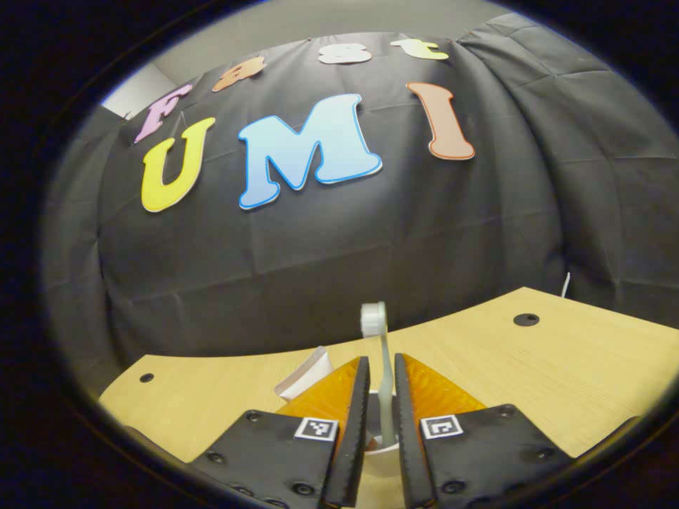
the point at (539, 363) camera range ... 22.8 cm
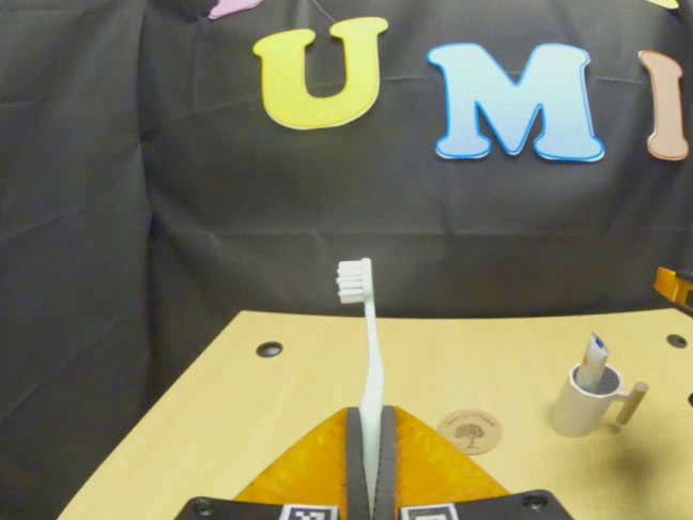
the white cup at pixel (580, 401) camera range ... 36.5 cm
